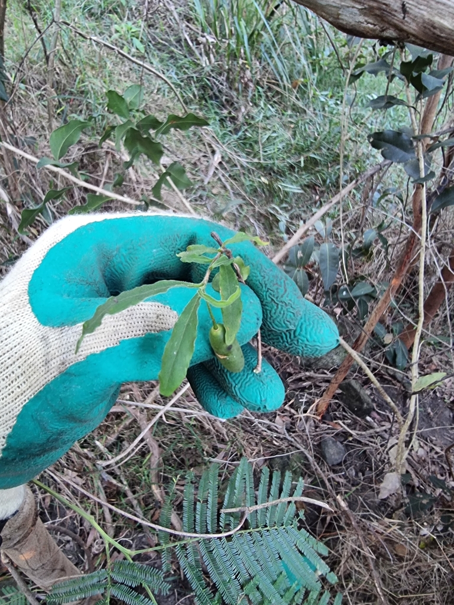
The object referred to as the small rock near (356, 399) is roughly 8 cm long.
Width-wise, the small rock near (356, 399) comes in at 5 cm.
Looking at the dry stick near (420, 325) and the small rock near (356, 399), the one further back is the small rock.
